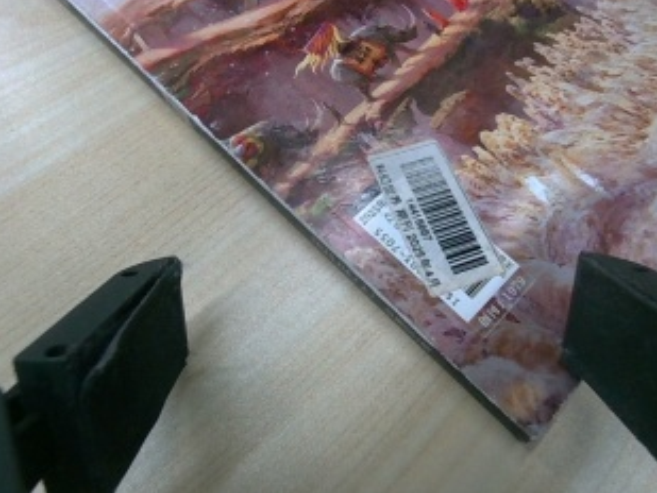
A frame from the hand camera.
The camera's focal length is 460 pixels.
**Question:** Say whether point <124, 358> sits closer to the lens than point <322, 260> does. (yes/no)
**Answer:** Yes.

**Question:** how far away is point <239, 236> from the camera in this shot
**Answer:** Somewhere near 0.116 meters.

**Question:** Say the depth of the barcode label at <441, 217>.
**Answer:** Somewhere near 0.111 meters.

**Question:** Out of point <436, 275> and point <1, 156>, which is closer in?
**Answer:** Point <436, 275> is the nearer one.

